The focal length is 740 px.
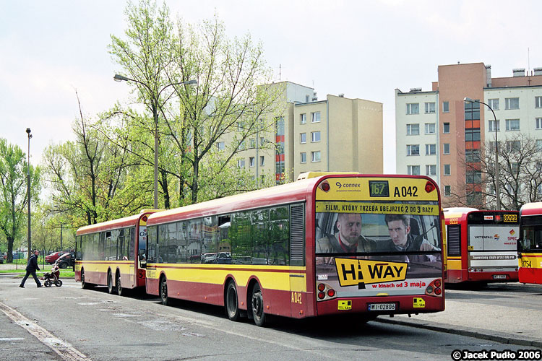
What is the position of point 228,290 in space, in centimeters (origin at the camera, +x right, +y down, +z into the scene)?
(-98, 252, 1698)

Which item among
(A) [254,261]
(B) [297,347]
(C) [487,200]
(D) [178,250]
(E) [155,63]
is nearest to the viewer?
(B) [297,347]

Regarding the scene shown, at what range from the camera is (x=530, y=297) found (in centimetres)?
2320

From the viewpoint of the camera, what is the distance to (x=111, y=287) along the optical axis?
29.6 m

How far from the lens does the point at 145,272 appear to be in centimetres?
2575

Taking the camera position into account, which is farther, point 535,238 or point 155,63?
point 155,63

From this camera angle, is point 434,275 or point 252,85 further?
point 252,85

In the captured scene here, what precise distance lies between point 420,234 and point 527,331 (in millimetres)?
2427

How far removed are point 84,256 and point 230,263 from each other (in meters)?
20.5

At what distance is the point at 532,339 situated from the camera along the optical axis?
11.5 metres

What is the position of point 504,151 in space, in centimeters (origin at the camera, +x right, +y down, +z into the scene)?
(1804, -226, 5731)

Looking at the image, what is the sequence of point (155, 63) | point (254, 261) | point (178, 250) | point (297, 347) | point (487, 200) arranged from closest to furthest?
point (297, 347) < point (254, 261) < point (178, 250) < point (155, 63) < point (487, 200)

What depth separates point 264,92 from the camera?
39625mm

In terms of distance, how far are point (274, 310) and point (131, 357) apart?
4.26 metres

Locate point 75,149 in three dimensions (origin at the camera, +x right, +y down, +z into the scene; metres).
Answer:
(-16.67, -2.68, 63.34)

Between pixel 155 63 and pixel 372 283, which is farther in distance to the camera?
pixel 155 63

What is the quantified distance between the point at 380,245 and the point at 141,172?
29.8m

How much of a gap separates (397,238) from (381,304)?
1.20 meters

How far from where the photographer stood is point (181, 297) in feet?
66.7

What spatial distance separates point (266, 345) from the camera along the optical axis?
458 inches

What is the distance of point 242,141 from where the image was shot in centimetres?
4028

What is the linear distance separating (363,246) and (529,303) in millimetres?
9675

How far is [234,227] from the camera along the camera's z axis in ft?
54.4
